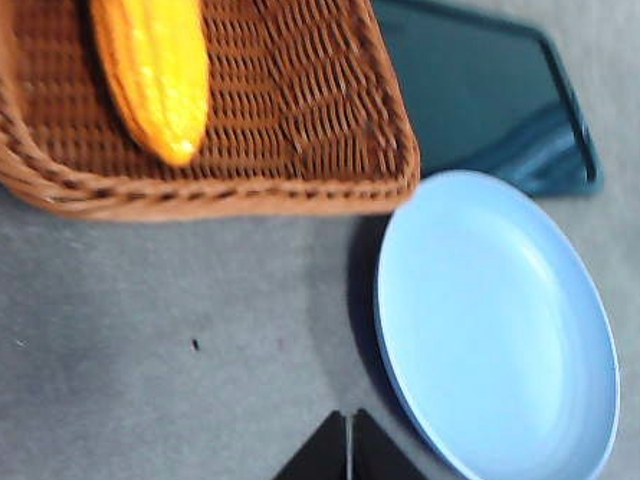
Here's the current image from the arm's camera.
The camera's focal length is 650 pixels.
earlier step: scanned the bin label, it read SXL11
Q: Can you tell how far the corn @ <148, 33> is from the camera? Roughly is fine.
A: 28 cm
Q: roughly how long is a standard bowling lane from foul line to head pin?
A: about 60 feet (18 m)
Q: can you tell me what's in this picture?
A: a yellow corn cob sits in a brown woven basket on a grey surface, next to a light blue oval plate and a dark, shiny rectangular object.
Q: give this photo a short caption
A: tabletop items seen from above
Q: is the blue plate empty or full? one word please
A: empty
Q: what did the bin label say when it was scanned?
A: the bin label read SXL11.
